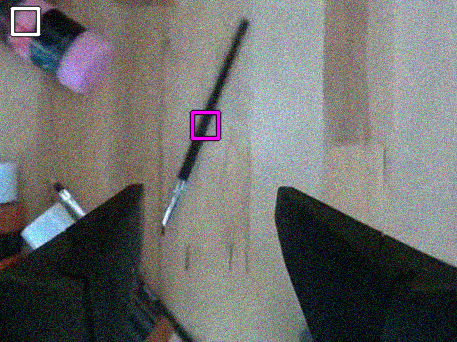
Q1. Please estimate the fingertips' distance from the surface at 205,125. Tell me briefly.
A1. Close to 12.7 centimeters.

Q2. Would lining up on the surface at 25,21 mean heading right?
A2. no

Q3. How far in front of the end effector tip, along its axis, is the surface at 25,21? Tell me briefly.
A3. 11.5 centimeters from the fingertips.

